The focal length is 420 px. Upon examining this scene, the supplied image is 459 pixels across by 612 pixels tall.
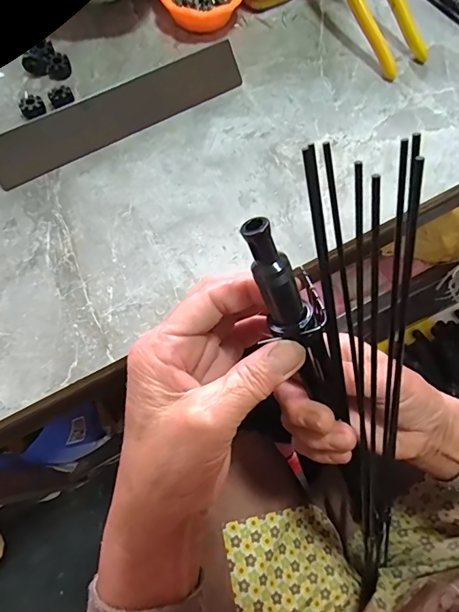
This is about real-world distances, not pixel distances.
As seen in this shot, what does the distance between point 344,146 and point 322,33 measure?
0.446 ft

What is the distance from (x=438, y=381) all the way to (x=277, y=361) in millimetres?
1047

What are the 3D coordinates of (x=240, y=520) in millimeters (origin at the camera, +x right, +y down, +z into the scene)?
(10, 199, 396)

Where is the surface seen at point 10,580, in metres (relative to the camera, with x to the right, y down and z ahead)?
(-0.455, 0.569, 0.882)

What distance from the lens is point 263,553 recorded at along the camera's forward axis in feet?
1.274

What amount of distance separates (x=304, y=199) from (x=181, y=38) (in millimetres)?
201

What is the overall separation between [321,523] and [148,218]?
354 millimetres

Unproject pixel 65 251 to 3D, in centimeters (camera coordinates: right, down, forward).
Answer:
(-12.0, -4.0, 30.8)

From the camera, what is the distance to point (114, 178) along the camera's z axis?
333 mm

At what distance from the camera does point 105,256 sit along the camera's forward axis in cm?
30.8

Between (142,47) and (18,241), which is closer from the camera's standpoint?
(18,241)

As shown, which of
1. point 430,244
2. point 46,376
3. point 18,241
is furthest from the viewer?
point 430,244

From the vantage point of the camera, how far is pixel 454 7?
0.414 metres

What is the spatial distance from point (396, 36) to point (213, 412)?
406 millimetres

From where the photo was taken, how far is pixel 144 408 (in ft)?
0.671

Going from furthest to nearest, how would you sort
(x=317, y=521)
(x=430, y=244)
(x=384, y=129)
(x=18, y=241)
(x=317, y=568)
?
1. (x=430, y=244)
2. (x=317, y=521)
3. (x=317, y=568)
4. (x=384, y=129)
5. (x=18, y=241)

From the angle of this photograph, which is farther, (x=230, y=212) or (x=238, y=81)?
(x=238, y=81)

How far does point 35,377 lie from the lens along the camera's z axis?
0.903ft

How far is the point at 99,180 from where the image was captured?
1.087 ft

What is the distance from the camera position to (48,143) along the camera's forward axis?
33.0 cm

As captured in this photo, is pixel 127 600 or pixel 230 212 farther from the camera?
pixel 230 212

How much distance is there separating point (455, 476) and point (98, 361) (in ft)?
0.884

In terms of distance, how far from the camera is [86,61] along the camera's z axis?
375 millimetres
